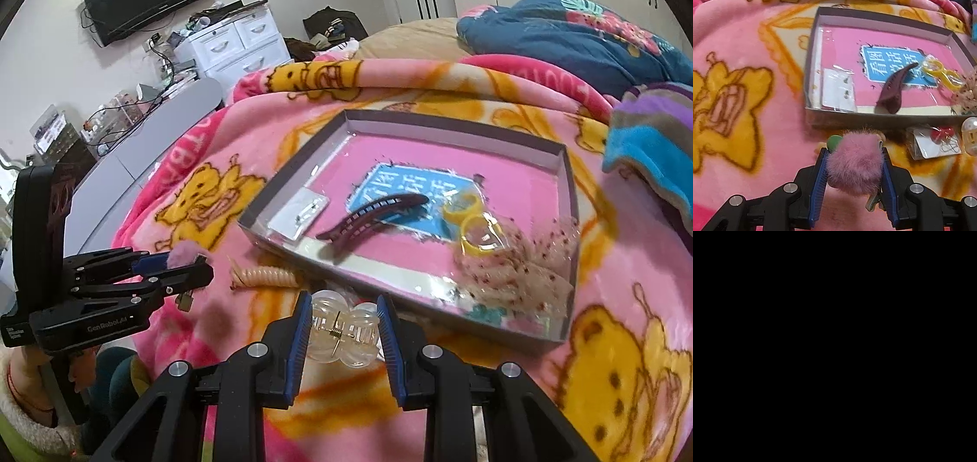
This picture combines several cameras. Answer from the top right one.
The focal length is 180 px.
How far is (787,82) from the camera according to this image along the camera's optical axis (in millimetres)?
243

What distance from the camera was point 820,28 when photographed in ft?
1.036

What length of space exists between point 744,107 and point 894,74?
0.206 metres

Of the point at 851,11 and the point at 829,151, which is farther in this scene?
the point at 851,11

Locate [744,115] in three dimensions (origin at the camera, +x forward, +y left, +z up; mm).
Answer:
(206, 110, -1)

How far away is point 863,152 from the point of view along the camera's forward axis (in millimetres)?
101

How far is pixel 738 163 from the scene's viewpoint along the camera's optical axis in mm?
167

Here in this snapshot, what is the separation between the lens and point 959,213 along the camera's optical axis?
0.058 metres

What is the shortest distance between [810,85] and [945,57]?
287 millimetres

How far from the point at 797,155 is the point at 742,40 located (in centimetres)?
23.5

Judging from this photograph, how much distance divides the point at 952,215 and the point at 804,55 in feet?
0.895

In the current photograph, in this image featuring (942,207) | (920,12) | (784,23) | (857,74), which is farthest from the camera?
(920,12)

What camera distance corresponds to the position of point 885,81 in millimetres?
257

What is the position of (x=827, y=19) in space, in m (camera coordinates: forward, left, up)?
(0.315, 0.018, 0.180)

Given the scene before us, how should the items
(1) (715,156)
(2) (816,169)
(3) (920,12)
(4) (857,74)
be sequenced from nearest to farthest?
(2) (816,169) → (1) (715,156) → (4) (857,74) → (3) (920,12)

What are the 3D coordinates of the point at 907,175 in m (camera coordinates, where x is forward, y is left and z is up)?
(0.088, -0.038, -0.032)

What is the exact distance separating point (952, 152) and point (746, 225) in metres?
0.231

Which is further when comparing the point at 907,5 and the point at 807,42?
the point at 907,5

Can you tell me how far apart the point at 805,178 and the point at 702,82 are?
251 mm

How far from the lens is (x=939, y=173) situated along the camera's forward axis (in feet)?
0.611

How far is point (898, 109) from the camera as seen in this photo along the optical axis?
21.6cm

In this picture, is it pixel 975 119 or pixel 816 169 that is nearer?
pixel 816 169

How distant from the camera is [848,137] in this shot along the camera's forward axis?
0.108m
